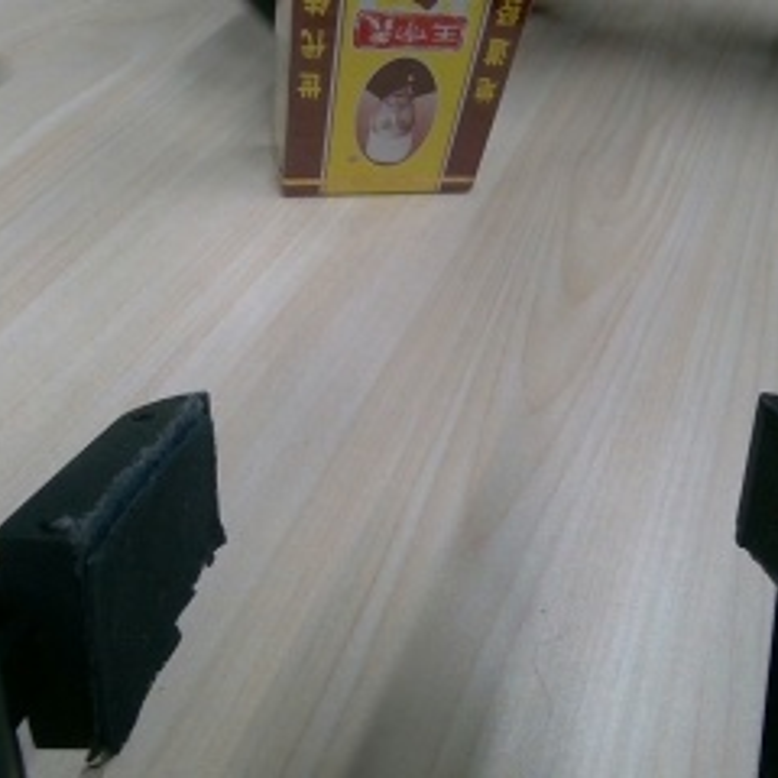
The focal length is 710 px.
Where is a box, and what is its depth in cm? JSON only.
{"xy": [390, 79], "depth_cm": 18.5}
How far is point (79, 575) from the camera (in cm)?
6.2
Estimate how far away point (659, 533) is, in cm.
16.6
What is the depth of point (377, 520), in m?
0.154
